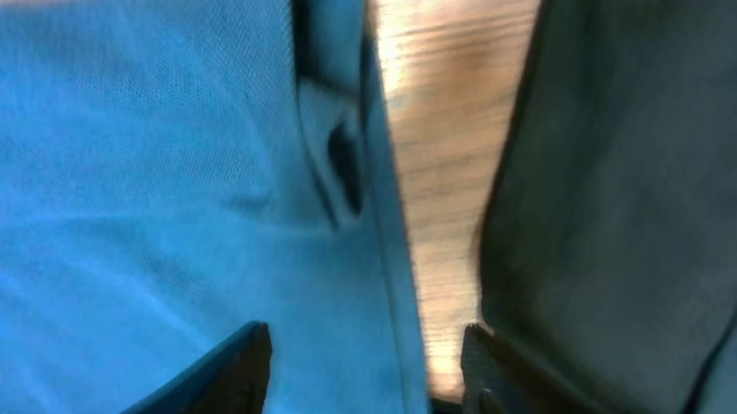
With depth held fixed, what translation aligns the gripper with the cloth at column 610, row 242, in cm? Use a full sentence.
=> The planar move that aligns the end effector with the cloth at column 610, row 242 is 8.7 cm to the right and 0.5 cm up.
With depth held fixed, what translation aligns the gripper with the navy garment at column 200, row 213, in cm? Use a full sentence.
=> The planar move that aligns the end effector with the navy garment at column 200, row 213 is 6.9 cm to the left and 0.3 cm up.
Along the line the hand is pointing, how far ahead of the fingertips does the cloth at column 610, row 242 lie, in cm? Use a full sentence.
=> Measured along the approach axis, the fingertips are short of the cloth at column 610, row 242 by 4.3 cm.
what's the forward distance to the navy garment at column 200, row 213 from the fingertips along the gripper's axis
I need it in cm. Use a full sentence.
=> Measured along the approach axis, the fingertips are short of the navy garment at column 200, row 213 by 6.8 cm.
